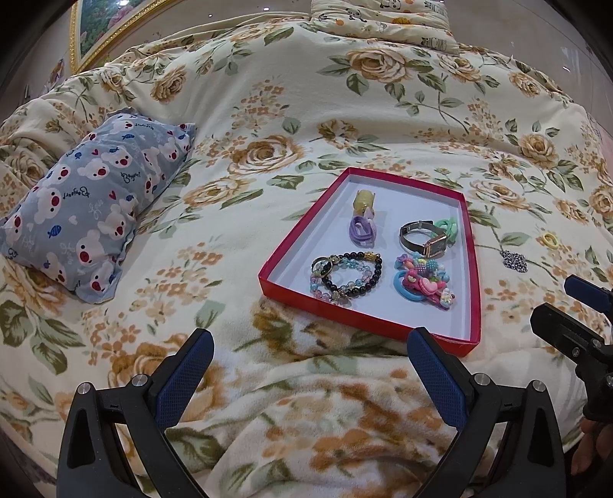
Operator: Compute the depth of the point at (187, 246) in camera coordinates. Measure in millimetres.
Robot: It's about 356 mm away.
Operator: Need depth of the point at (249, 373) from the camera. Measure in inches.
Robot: About 8.3 in.
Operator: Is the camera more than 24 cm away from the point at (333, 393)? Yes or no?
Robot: no
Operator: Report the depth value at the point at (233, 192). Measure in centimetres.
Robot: 47.7 cm, roughly.
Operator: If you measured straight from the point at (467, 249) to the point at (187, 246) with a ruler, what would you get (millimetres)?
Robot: Around 418 mm.
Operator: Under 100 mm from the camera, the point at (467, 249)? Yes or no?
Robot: no
